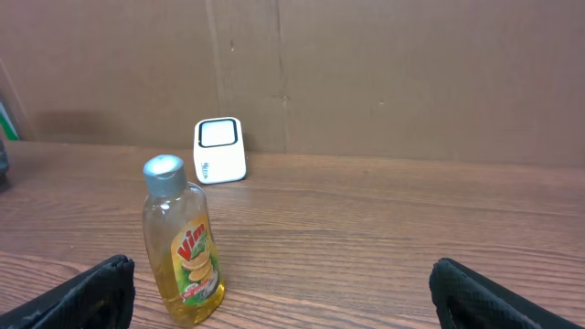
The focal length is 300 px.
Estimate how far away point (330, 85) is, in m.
0.58
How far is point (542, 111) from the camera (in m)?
0.51
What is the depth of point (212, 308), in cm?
29.3
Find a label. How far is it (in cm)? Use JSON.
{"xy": [196, 265], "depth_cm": 26.5}
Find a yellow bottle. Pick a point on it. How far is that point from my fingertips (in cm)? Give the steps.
Where the fingertips would meet: at (289, 272), depth ≈ 9.5 cm
Yellow bottle: at (181, 249), depth ≈ 25.1 cm
Forward = object depth − fingertip depth = 25.1 − 9.5 = 15.6 cm
Right of the fingertips ≈ -9.2 cm
Down from the fingertips ≈ 3.9 cm
Straight-line distance = √(forward² + right² + down²) = √(15.6² + (-9.2)² + 3.9²) = 18.5 cm
